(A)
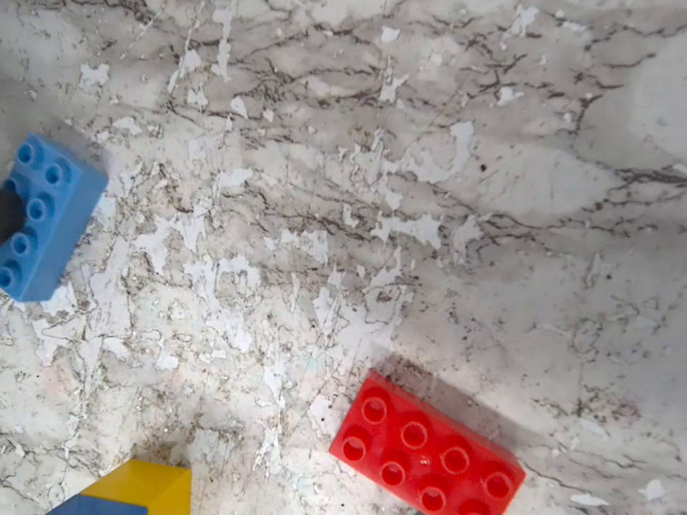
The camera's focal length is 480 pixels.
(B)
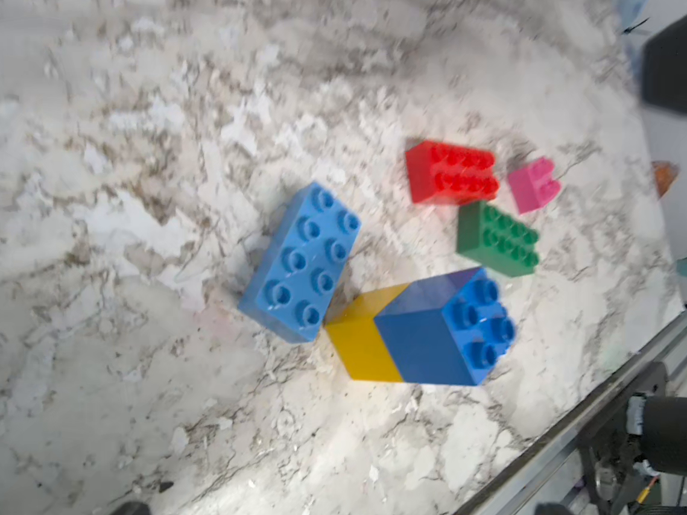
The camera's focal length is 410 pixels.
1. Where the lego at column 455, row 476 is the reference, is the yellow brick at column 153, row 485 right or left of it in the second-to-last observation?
Left
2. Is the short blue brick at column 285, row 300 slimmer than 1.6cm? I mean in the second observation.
No
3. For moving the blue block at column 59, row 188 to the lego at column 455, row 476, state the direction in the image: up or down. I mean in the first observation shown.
Down
